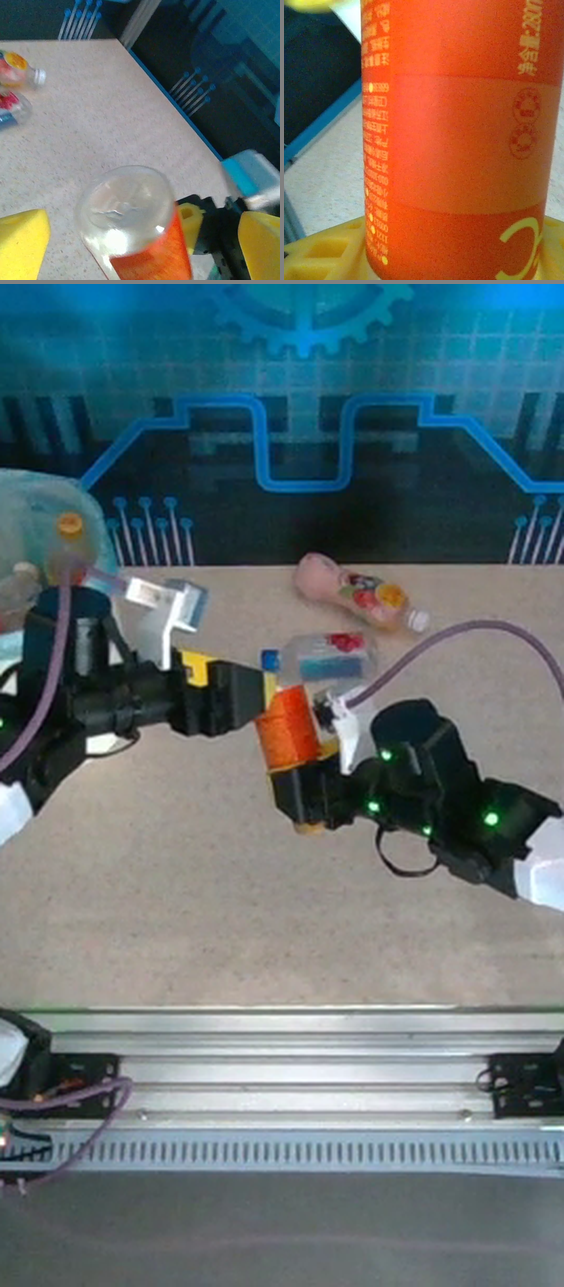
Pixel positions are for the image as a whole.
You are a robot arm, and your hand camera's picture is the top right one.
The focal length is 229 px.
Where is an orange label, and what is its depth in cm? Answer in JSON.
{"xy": [459, 140], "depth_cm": 4.7}
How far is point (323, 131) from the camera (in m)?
0.59
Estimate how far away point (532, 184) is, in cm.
5.5
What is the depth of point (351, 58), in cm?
62.2
